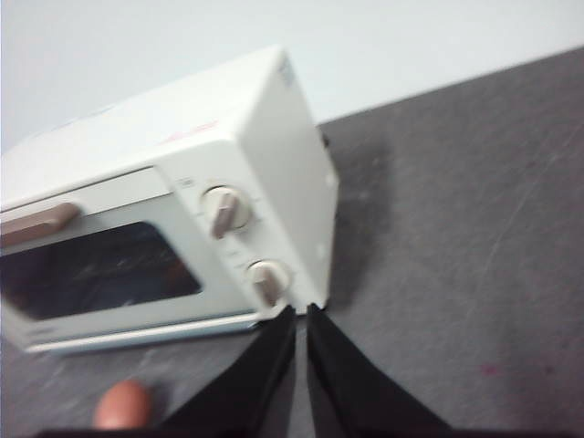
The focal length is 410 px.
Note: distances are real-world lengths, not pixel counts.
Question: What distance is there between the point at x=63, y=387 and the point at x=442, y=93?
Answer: 646 mm

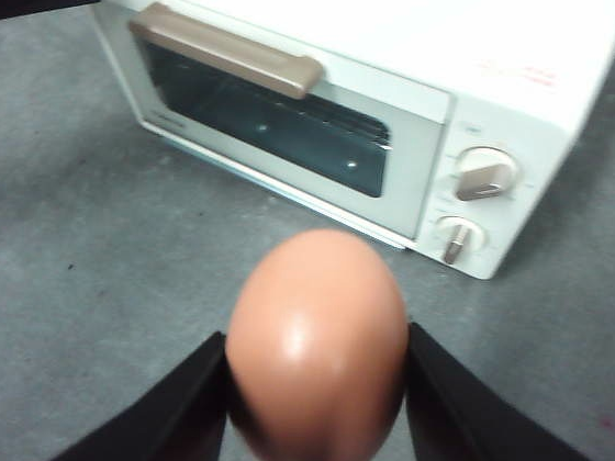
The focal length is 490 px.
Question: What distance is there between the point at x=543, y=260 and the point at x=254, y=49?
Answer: 299 mm

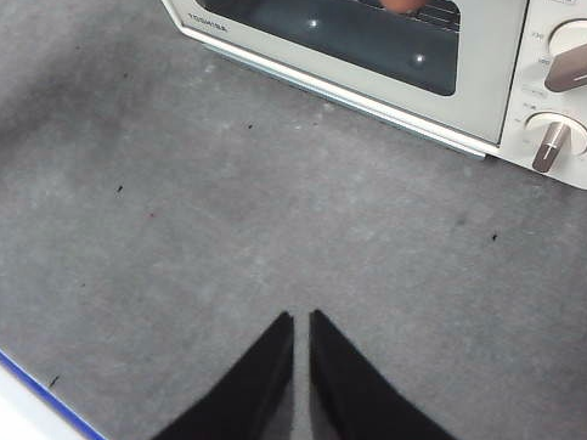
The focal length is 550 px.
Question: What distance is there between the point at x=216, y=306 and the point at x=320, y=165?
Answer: 135 mm

